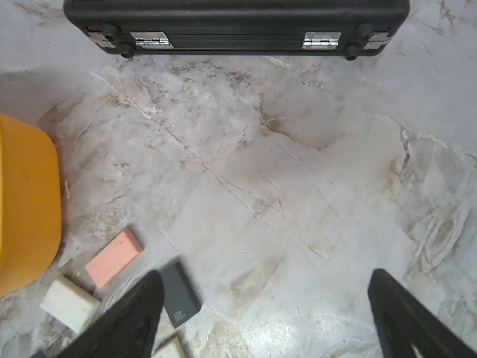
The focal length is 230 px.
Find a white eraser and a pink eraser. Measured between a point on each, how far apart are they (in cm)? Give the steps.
White eraser: pixel (67, 302), depth ~ 20.4 cm
Pink eraser: pixel (122, 250), depth ~ 21.1 cm
Difference across the image ~ 6.0 cm
Depth difference = 21.1 - 20.4 = 0.7 cm
Distance = sqrt(difference across the image**2 + depth difference**2) = sqrt(6.0**2 + 0.7**2) = 6.0 cm
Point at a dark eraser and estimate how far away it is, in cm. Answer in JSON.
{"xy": [181, 305], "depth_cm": 20.1}
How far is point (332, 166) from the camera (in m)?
0.229
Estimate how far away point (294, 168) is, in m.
0.229
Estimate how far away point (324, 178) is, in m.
0.227
